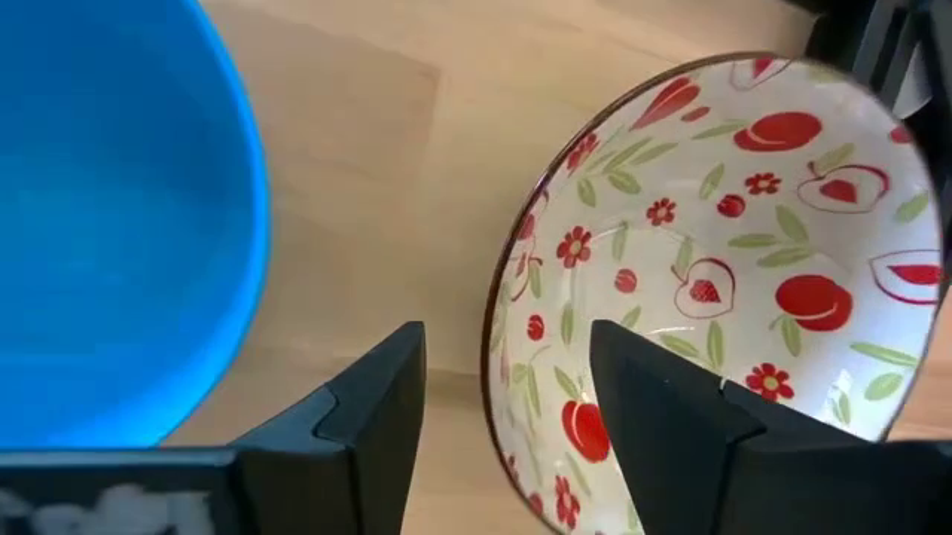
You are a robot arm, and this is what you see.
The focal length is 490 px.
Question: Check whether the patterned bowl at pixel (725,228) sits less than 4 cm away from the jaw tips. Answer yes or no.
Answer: No

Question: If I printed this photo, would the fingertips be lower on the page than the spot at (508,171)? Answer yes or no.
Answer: Yes.

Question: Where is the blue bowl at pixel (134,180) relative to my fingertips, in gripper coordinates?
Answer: The gripper should go 9.3 cm to the left, 3.4 cm up and 2.0 cm forward.

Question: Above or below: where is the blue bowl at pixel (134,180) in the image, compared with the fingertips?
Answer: In the image, the blue bowl at pixel (134,180) is above the fingertips.

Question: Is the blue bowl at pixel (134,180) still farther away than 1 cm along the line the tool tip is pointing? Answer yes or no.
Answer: Yes

